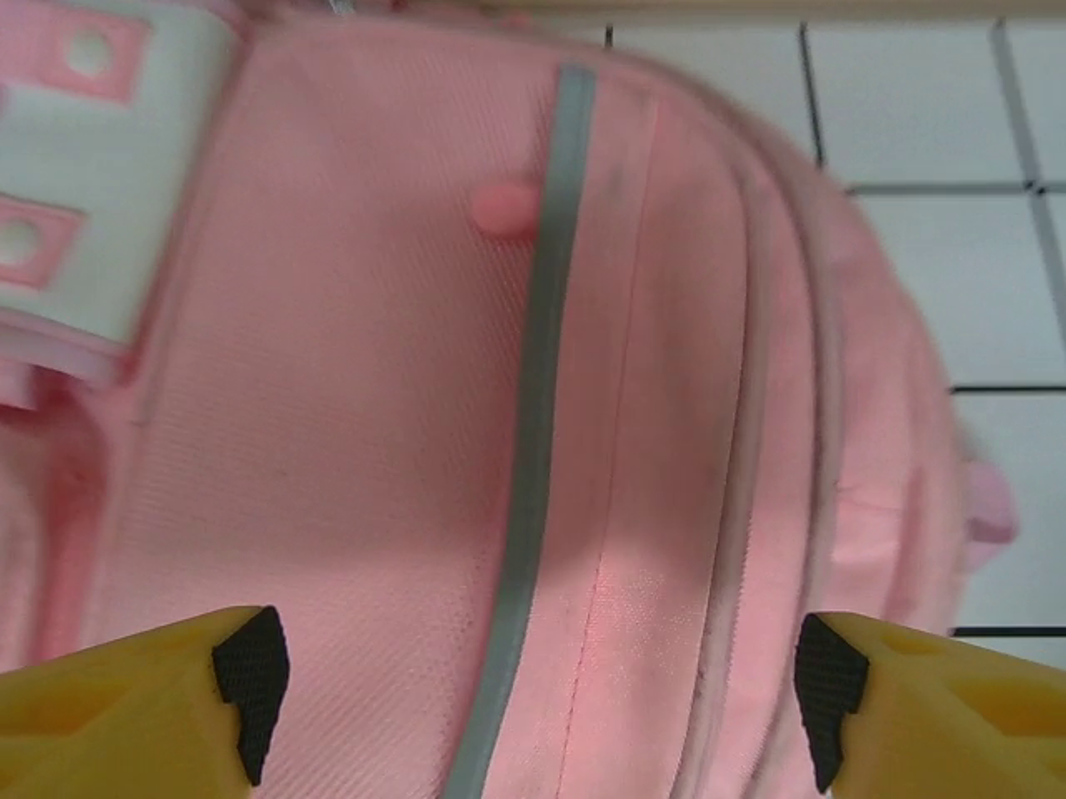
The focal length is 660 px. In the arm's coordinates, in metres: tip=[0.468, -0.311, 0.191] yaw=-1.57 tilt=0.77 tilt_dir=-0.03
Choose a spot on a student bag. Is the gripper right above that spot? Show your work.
Student bag: at (335, 418)
Going straight down, the gripper lands at: (529, 631)
Offset right in the image ~ -0.047 m
Offset up in the image ~ 0.049 m
Image right, in the arm's axes = (cos(yaw), sin(yaw)) = (cos(-1.57), sin(-1.57)) = (0.001, -1.000)
Image up, in the arm's axes = (-sin(yaw), cos(yaw)) = (1.000, 0.001)
Move = offset right * image right + offset up * image up = -0.047 * (0.001, -1.000) + 0.049 * (1.000, 0.001) = (0.049, 0.047) m
New position = tip + move = (0.468, -0.311) + (0.049, 0.047) = (0.517, -0.264) m
Length of the move = sqrt(0.049**2 + 0.047**2) = 0.068 m
Lined up (within 0.02 m)? 0.068 >= 0.02, so no
